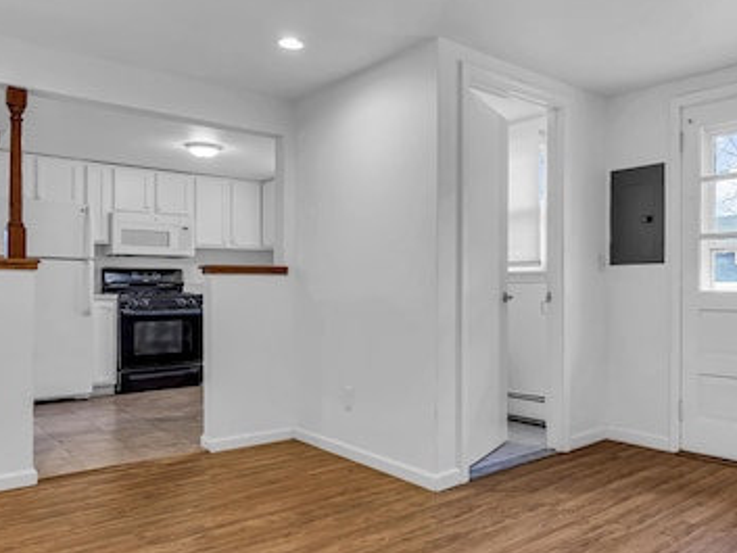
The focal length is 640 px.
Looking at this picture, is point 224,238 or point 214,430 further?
point 224,238

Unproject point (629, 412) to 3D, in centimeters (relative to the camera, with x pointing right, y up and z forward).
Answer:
(166, -87, 384)

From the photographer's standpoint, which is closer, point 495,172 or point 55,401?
point 495,172

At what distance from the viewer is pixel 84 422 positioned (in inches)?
201

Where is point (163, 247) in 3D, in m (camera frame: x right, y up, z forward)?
(-2.02, 0.29, 6.96)

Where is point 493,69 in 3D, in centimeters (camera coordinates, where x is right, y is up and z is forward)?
(68, 111, 341)

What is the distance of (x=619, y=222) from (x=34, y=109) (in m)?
3.96

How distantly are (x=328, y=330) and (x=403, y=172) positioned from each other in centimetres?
115

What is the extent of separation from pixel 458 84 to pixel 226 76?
57.9 inches

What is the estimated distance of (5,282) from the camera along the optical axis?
349 centimetres

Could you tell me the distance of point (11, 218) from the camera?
145 inches

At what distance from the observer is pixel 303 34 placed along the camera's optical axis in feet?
10.7

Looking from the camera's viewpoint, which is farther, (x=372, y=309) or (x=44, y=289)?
(x=44, y=289)

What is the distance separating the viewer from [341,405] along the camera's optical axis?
3.85m

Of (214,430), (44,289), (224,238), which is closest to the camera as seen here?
(214,430)

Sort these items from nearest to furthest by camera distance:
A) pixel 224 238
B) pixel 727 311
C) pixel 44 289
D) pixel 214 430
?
pixel 727 311 < pixel 214 430 < pixel 44 289 < pixel 224 238

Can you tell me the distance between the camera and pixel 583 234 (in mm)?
3860

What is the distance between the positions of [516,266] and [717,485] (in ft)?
6.95

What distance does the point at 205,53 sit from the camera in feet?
11.8

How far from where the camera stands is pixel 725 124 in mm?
3361

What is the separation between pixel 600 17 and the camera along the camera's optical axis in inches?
112

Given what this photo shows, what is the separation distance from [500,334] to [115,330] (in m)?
4.17

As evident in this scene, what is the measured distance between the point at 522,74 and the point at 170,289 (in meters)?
4.76
